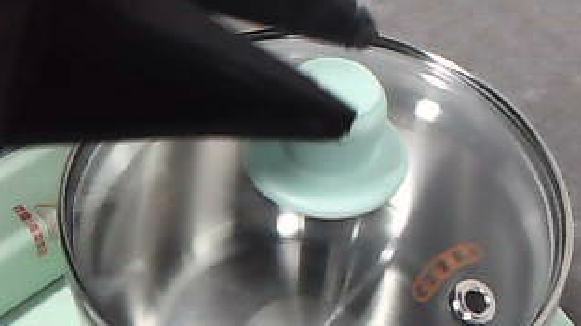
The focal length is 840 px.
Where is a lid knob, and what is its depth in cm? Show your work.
Position in the image: (326, 179)
Opposite edges: (294, 210), (379, 83)
Size in pixels = √((379 - 294)² + (210 - 83)²) = 153 px
Real size ≈ 4.2 cm
Distance = focal length · real size / size in pixels = 840 · 4.2 / 153 = 23.1 cm
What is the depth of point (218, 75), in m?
0.182
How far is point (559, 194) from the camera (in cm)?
26.3
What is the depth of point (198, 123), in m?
0.190
